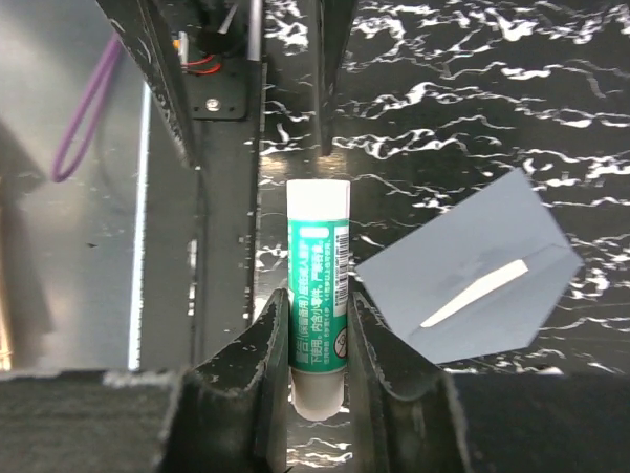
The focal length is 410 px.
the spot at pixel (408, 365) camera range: 3 in
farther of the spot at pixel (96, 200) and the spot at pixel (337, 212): The spot at pixel (96, 200)
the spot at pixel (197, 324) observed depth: 18 in
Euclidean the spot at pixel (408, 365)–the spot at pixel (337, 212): 2 in
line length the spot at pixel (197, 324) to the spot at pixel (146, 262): 4 in
